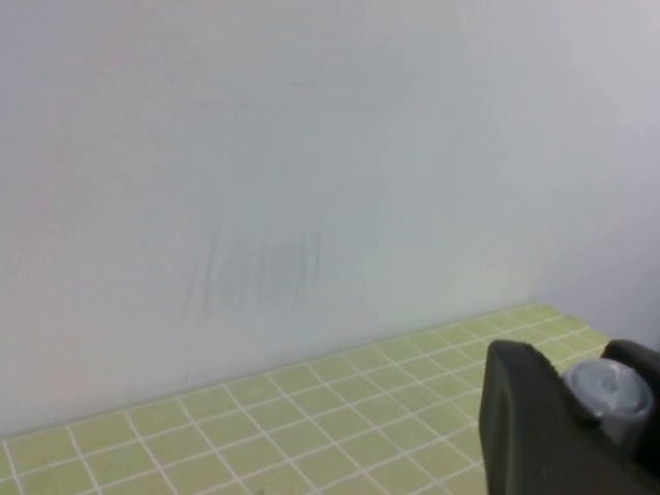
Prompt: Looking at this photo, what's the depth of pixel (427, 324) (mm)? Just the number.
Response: 783

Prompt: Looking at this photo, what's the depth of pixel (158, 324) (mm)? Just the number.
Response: 560

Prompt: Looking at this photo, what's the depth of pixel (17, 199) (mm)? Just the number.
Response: 451

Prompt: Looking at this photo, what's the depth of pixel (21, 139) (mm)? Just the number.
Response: 437

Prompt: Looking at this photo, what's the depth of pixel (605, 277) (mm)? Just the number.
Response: 997

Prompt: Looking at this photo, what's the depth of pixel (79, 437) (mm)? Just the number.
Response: 520

